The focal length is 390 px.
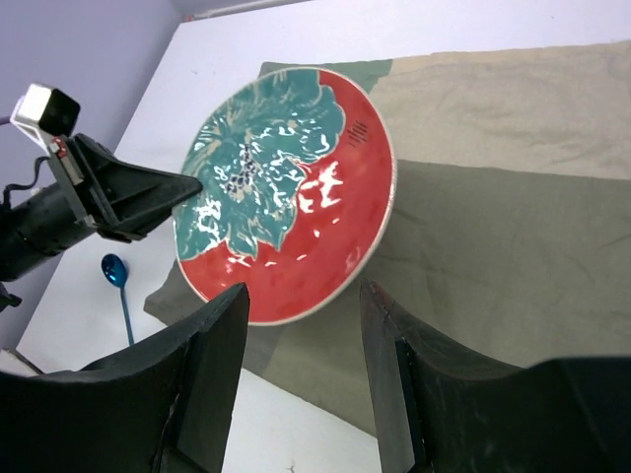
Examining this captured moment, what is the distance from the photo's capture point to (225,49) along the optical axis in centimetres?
68.1

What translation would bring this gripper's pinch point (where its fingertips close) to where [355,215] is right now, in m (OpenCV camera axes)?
(0.033, -0.037, 0.134)

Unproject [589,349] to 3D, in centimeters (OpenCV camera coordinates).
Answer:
(20.7, 8.4, 29.4)

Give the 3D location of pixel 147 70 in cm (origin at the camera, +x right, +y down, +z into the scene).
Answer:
(-34.6, -34.4, 78.6)

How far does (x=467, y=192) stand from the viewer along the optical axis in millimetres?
382

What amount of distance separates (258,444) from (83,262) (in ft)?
1.509

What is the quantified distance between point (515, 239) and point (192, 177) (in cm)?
30.0

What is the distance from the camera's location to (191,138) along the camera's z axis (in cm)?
63.5

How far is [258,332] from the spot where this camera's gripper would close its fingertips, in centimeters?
31.0

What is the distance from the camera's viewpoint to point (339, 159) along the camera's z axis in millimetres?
305

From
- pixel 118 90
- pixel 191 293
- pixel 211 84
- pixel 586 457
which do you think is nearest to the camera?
pixel 586 457

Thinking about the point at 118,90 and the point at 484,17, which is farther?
the point at 118,90

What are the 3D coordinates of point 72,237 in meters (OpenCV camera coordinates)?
(-0.229, -0.001, 0.361)

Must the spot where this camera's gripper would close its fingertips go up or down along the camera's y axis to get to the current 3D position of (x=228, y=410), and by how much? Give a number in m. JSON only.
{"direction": "down", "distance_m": 0.031}

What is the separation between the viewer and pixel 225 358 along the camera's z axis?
0.360ft

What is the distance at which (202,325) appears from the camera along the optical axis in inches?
3.88

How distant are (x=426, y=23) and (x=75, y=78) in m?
0.600

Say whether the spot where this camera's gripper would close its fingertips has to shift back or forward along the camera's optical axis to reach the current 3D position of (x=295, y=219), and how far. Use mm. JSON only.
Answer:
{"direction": "forward", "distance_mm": 170}

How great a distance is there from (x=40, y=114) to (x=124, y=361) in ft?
1.163

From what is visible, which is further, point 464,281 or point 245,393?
point 245,393

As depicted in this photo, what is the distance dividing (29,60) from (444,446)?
81.3cm

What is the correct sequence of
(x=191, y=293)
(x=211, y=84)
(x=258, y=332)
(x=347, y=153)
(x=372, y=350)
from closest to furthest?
(x=372, y=350), (x=347, y=153), (x=258, y=332), (x=191, y=293), (x=211, y=84)

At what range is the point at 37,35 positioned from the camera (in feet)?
2.063

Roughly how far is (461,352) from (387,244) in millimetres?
325

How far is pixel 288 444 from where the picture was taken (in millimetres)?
383

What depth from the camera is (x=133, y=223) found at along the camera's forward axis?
0.354 meters
